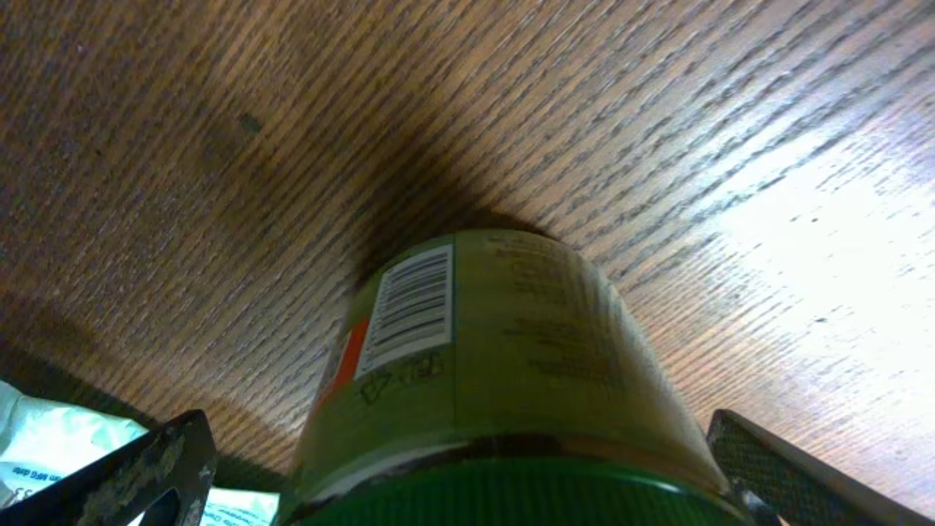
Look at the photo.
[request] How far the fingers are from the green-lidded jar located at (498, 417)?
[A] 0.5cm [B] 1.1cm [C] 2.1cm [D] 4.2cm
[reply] [D]
